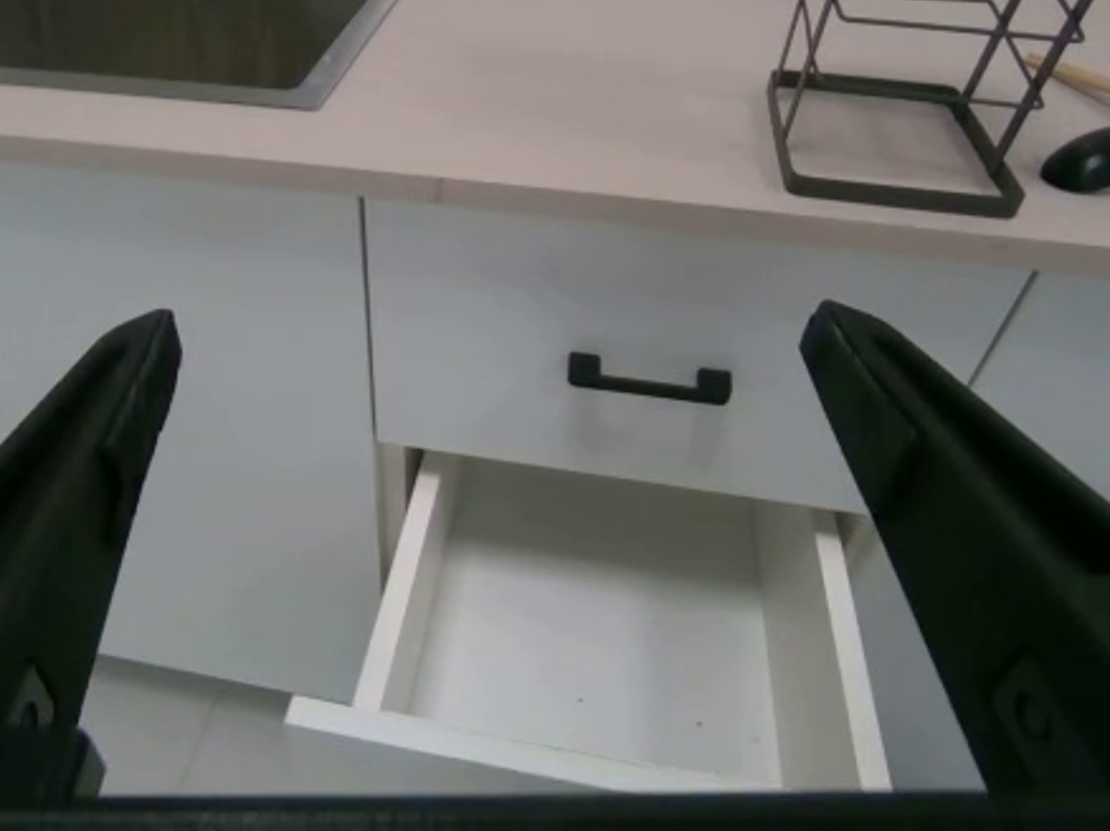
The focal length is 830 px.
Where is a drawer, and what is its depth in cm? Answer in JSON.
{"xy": [619, 649], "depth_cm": 70.5}
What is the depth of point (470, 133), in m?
0.501
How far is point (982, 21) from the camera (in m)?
0.687
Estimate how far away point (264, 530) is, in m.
0.732
